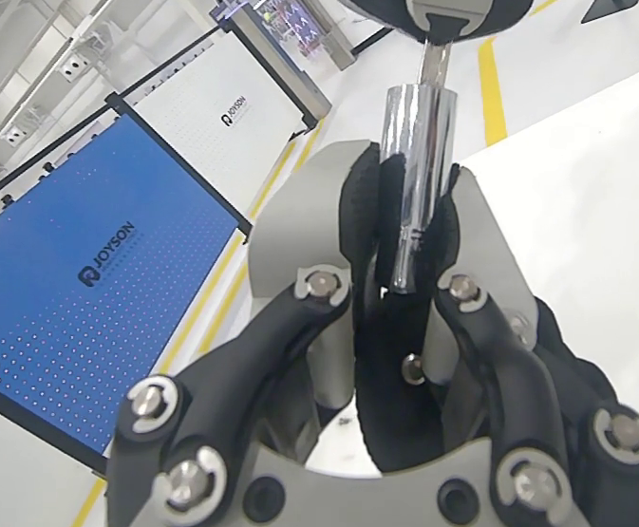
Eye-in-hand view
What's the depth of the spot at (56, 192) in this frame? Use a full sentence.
The distance between the lens and the spot at (56, 192) is 2194 mm.
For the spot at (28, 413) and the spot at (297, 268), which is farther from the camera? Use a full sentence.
Out of the spot at (28, 413) and the spot at (297, 268), the one further from the camera is the spot at (28, 413).
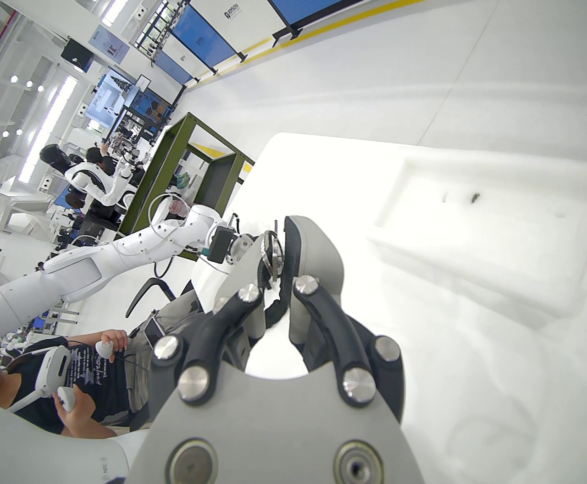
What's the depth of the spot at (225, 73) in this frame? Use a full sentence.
The distance between the lens and the spot at (225, 73) is 3502 mm.
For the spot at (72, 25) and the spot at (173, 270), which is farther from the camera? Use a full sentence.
Out of the spot at (72, 25) and the spot at (173, 270), the one further from the camera is the spot at (72, 25).
